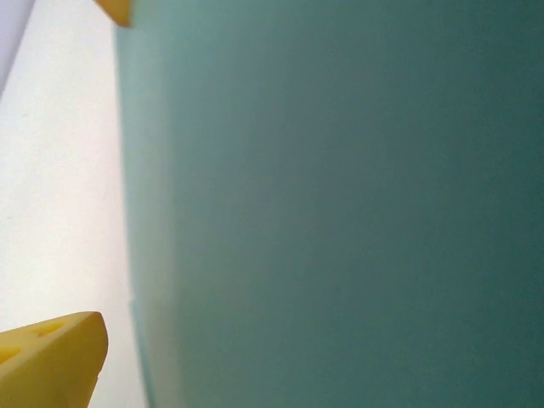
(1) How much depth separates the surface at (97,320) from the surface at (141,213)?
Solution: 20.2 cm
(2) For the log: distance between the surface at (69,228) and the surface at (97,320)?
Solution: 28.9 cm
(3) Say the depth of the surface at (69,228).
Solution: 33.7 cm
(4) Which has more distance from the camera: the surface at (54,333) or the surface at (135,126)?
Solution: The surface at (135,126)
(5) what is distance of the surface at (76,230) to the camera
Solution: 33.2 cm
